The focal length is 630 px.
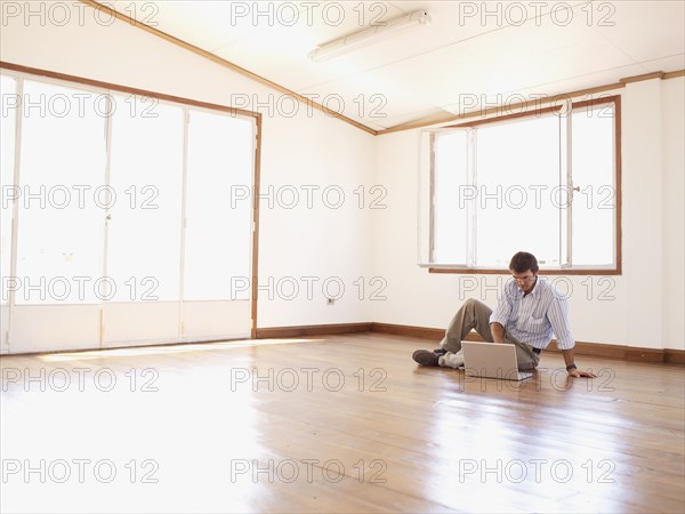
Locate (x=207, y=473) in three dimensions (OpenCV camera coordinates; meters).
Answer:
(-0.45, 0.72, 2.10)

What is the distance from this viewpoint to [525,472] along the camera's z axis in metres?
2.16

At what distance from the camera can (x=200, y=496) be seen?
6.18 ft

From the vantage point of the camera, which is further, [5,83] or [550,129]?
[550,129]

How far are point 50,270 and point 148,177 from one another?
1265mm

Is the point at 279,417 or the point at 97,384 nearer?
the point at 279,417

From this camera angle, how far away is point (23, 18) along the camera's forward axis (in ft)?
17.5

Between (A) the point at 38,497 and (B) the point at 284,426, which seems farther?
(B) the point at 284,426

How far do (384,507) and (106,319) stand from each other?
4589mm

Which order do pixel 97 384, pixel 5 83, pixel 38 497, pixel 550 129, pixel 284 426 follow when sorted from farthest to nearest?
pixel 550 129 > pixel 5 83 > pixel 97 384 > pixel 284 426 > pixel 38 497

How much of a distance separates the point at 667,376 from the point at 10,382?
4.48 m

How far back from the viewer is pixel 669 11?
4496 millimetres

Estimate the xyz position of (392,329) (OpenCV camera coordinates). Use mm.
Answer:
(605, 883, 7676)

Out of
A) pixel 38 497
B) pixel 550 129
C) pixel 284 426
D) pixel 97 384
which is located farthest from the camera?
pixel 550 129

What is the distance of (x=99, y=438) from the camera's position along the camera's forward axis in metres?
2.56

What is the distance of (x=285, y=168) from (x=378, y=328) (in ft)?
7.58

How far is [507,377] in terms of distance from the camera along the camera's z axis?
13.6 feet

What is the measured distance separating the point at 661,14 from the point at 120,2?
449 cm

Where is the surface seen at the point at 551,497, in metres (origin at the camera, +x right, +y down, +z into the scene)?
(0.63, 0.73, 1.91)

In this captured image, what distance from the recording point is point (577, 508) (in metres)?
1.82

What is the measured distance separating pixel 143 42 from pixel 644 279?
510 cm

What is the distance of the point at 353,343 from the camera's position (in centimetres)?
653

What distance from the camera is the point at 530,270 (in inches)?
163
